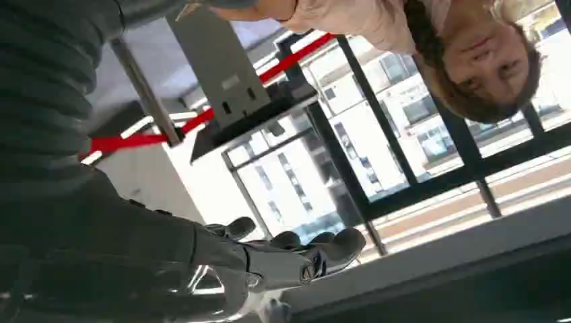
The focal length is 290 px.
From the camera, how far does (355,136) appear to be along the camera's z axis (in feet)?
10.225

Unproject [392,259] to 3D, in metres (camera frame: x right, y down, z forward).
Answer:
(1.092, 0.990, 2.990)

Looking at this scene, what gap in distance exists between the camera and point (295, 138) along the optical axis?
3285 millimetres

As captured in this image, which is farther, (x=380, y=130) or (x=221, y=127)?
(x=380, y=130)

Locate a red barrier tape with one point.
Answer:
(203, 118)

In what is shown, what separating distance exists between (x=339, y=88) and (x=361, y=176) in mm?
974

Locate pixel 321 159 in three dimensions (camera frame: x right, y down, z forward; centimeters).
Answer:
(39.0, -4.8, 323.0)

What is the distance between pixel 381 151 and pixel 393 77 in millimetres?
766

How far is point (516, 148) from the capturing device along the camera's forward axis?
8.909ft

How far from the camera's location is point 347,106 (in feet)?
10.148

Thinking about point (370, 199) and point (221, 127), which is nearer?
point (221, 127)

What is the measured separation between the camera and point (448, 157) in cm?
293.0

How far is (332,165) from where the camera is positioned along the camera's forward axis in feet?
10.538

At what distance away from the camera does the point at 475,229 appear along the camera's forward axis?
108.30 inches

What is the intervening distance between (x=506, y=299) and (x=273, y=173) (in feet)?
8.284

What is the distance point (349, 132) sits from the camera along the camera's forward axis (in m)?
3.122

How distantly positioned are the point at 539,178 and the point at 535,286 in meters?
0.998
